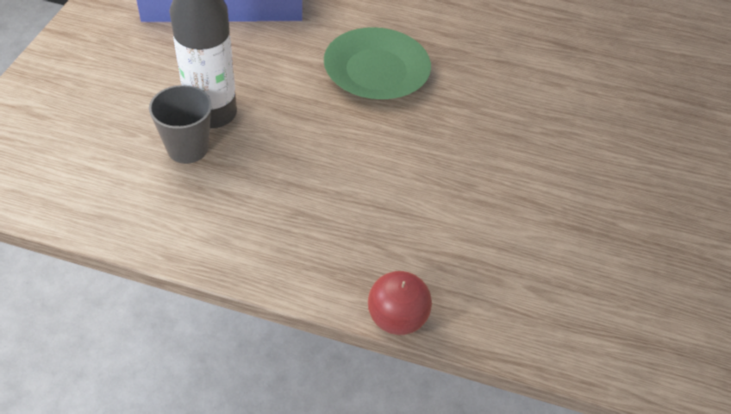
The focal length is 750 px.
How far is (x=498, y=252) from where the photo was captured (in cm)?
101.6

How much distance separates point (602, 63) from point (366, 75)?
0.405m

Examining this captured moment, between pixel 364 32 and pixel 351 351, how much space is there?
2.905ft

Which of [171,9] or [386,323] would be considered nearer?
[386,323]

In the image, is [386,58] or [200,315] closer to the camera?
[386,58]

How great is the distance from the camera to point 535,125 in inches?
46.09

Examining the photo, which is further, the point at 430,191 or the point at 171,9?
the point at 430,191

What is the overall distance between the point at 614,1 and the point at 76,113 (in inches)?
37.68

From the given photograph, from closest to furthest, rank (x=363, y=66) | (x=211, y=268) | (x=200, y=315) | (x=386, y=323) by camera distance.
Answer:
(x=386, y=323)
(x=211, y=268)
(x=363, y=66)
(x=200, y=315)

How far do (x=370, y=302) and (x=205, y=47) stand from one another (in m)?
0.405

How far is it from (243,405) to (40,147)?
35.05 inches

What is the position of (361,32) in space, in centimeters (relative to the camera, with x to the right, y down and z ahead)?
(-0.6, -29.1, 125.5)

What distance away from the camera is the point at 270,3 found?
1254mm

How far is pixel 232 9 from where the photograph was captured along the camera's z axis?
49.47 inches

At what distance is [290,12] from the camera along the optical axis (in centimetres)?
127.4

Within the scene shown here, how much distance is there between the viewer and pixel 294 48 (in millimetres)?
1244

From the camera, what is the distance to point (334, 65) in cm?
120.5

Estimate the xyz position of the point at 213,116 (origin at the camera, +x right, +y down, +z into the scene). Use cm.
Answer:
(-22.3, -13.2, 110.2)

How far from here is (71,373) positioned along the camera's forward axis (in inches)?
69.87

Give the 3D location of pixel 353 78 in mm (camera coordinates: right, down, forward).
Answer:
(-19, -206, 1204)

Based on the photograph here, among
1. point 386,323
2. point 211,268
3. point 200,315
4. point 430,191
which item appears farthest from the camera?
point 200,315

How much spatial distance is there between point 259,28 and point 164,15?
0.517 feet

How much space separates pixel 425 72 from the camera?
1.202 meters
